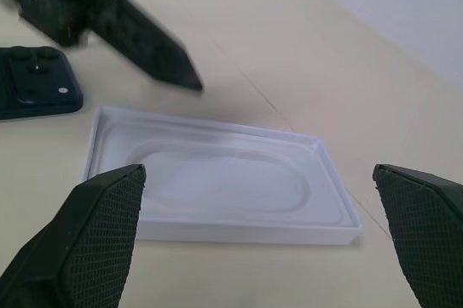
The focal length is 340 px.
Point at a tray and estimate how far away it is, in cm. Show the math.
Pixel: (258, 179)
Edges: (85, 167), (352, 205)
Size in the image = √((352 - 85)² + (205 - 167)²) = 270 px
True size ≈ 18.0 cm
Distance = focal length × true size / size in the image = 340 × 18.0 / 270 = 22.7 cm
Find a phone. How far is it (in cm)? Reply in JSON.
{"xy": [12, 82], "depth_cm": 24.1}
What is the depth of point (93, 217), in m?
0.07
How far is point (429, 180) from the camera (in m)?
0.08
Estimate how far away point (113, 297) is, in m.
0.07
